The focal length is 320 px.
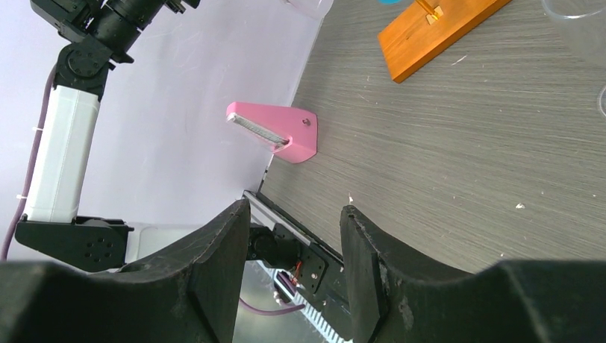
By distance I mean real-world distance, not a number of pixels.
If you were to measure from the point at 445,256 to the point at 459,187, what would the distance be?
0.097m

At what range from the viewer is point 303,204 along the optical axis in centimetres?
71.7

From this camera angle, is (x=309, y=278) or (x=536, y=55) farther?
(x=309, y=278)

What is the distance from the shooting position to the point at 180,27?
733mm

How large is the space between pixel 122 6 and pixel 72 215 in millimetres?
294

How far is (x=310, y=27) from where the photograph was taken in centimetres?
87.1

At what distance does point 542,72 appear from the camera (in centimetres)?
40.2

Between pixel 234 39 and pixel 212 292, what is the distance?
82.0cm

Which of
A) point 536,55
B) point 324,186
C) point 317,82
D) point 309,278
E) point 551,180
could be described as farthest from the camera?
point 317,82

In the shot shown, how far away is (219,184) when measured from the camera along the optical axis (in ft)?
2.916

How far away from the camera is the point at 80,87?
1.392 feet

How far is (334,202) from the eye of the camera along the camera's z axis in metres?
0.641

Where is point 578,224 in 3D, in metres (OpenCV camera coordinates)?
(0.293, 0.057, 0.342)

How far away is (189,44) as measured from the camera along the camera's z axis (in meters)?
0.751

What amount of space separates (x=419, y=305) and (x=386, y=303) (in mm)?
18

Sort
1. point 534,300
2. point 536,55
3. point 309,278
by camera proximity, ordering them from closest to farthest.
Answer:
point 534,300
point 536,55
point 309,278

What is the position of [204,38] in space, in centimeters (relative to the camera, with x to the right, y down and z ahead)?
(-23.6, -31.8, 76.5)

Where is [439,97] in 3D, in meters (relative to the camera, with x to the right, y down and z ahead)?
(0.215, -0.117, 0.510)

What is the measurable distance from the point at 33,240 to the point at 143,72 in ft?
1.455

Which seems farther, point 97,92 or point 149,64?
point 149,64

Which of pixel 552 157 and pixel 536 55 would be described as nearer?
pixel 552 157

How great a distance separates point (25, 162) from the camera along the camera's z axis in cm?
64.6

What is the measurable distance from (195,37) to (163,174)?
0.341 m
